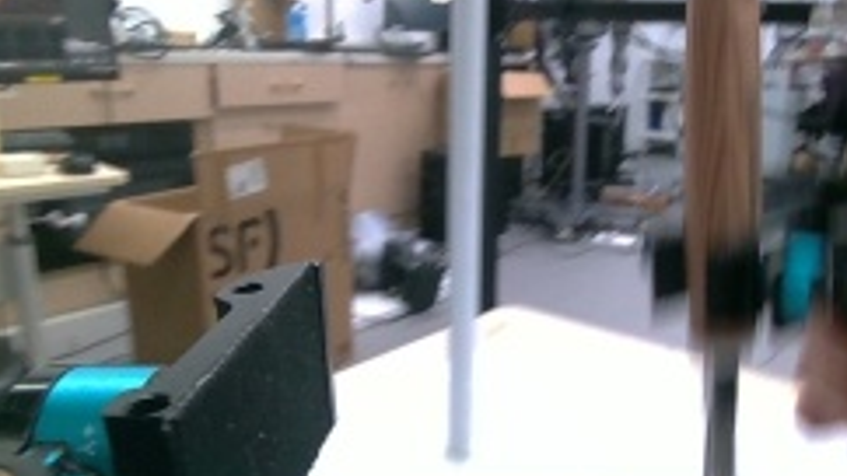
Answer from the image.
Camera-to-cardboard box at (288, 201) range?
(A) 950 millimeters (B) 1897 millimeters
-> B
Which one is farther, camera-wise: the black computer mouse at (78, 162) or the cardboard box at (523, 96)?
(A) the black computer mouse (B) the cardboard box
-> B
